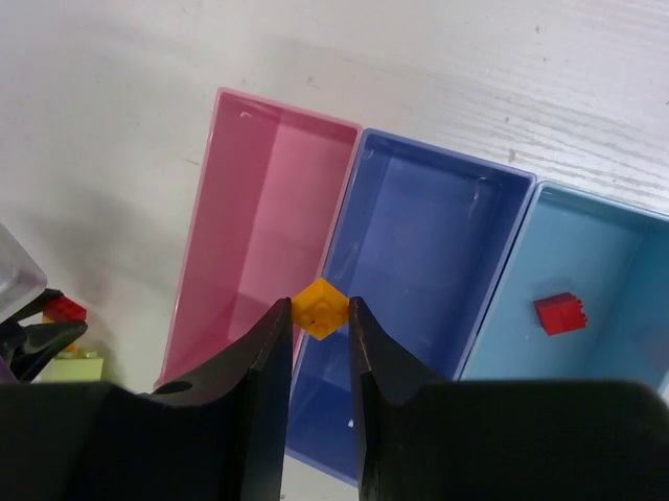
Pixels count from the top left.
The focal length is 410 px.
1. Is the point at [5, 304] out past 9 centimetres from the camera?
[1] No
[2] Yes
2
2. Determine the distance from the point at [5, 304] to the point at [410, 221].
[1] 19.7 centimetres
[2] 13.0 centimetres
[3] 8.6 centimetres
1
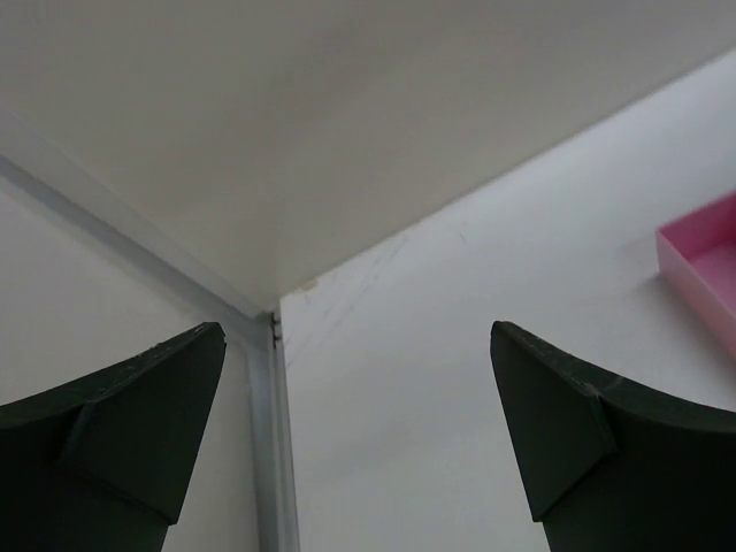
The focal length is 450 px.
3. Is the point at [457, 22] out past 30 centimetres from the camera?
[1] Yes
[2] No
1
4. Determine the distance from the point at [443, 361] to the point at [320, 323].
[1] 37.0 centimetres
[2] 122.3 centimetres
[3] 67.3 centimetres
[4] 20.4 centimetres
4
